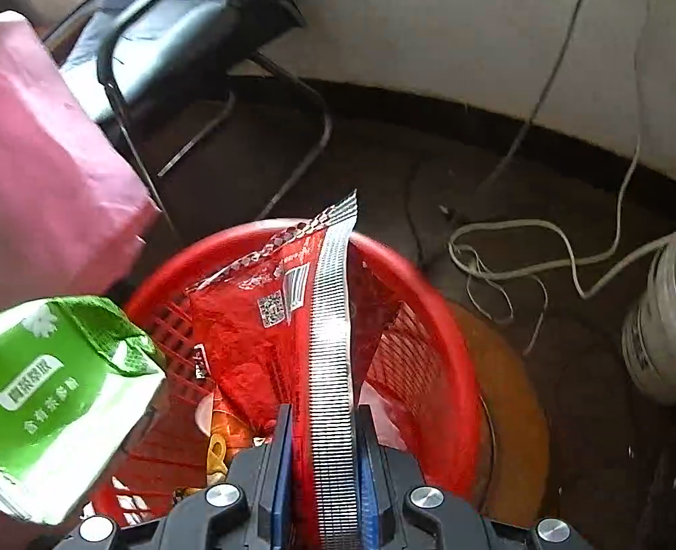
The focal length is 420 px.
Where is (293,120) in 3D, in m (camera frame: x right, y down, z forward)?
(-0.119, -0.429, 1.089)

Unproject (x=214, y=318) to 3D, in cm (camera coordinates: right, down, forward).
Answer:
(-4.1, 1.4, 13.3)

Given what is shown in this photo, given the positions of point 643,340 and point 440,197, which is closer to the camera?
point 643,340

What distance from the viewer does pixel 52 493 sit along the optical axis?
0.07 meters

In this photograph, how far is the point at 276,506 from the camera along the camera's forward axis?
0.238 feet

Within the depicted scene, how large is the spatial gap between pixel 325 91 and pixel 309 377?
103.4 centimetres

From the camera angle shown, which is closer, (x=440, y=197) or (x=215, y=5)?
(x=215, y=5)

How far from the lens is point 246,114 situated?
1161 mm

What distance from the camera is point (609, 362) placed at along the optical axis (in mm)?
606

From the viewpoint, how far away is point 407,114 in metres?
0.93

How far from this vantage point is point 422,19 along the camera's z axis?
2.257 feet

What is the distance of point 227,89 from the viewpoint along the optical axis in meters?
1.18

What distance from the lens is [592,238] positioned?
71.9 cm

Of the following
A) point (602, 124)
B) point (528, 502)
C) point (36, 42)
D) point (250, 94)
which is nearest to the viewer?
point (36, 42)

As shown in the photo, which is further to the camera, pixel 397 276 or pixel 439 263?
pixel 439 263

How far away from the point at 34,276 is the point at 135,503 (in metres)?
0.14

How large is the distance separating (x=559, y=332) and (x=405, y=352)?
0.59 meters

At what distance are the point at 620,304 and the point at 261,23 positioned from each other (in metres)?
0.84

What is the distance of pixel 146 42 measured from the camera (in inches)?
26.60

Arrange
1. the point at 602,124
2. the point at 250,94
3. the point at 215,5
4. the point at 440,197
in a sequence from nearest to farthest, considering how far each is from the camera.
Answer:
the point at 215,5 → the point at 602,124 → the point at 440,197 → the point at 250,94

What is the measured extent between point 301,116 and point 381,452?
111.8 cm

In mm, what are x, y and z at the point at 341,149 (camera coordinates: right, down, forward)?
(9, -309, 990)

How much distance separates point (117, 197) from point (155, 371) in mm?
176
